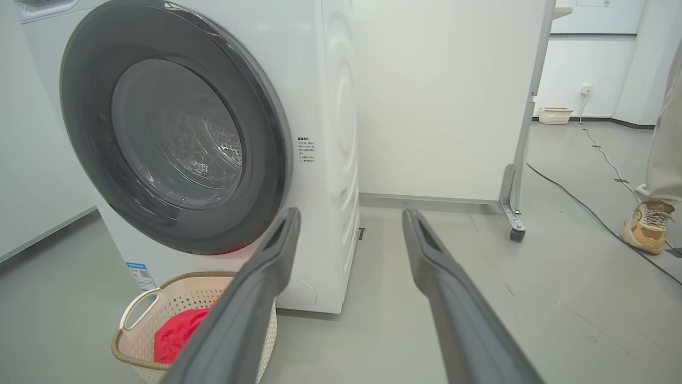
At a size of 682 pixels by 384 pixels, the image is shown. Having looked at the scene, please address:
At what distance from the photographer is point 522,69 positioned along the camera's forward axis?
2.588 feet

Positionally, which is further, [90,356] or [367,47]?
[367,47]

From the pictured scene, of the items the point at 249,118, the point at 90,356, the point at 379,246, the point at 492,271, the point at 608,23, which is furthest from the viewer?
the point at 608,23

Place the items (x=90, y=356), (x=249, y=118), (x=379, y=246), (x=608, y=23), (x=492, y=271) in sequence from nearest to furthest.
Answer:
1. (x=249, y=118)
2. (x=90, y=356)
3. (x=492, y=271)
4. (x=379, y=246)
5. (x=608, y=23)

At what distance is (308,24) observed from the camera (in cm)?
37.3

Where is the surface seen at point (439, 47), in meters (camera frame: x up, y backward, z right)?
(0.506, -0.807, 0.304)

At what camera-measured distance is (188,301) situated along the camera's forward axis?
2.046 feet

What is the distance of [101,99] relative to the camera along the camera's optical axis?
48.3 centimetres

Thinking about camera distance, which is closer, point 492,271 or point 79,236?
point 492,271

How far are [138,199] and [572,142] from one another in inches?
102.90

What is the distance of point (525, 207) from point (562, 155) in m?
0.927

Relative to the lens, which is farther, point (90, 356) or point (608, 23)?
point (608, 23)

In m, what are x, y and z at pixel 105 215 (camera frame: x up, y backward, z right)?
(-0.014, -0.615, -0.570)

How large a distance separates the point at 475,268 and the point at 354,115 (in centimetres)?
59.6

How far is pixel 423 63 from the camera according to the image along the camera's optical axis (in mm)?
837

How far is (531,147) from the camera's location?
6.103 ft

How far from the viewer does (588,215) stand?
102.5 centimetres

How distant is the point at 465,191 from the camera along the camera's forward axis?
103.0cm

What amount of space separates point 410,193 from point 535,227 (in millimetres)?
487

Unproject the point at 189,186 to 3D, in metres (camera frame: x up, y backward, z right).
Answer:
(0.053, -0.587, -0.342)

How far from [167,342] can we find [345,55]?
72.8 centimetres

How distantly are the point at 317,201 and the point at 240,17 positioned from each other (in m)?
0.312

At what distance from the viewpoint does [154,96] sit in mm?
499
